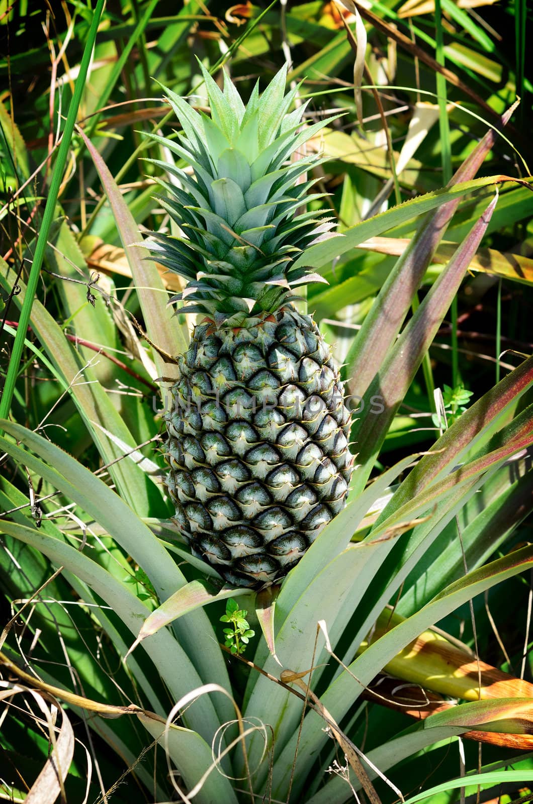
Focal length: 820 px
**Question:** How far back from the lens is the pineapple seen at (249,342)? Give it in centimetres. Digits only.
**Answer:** 51

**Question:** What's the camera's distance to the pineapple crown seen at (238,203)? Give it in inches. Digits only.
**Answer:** 20

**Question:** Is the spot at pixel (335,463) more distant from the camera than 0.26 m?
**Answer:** Yes.

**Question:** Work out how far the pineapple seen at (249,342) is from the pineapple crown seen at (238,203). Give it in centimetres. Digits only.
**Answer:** 9

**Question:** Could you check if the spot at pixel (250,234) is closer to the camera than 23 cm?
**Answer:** No.

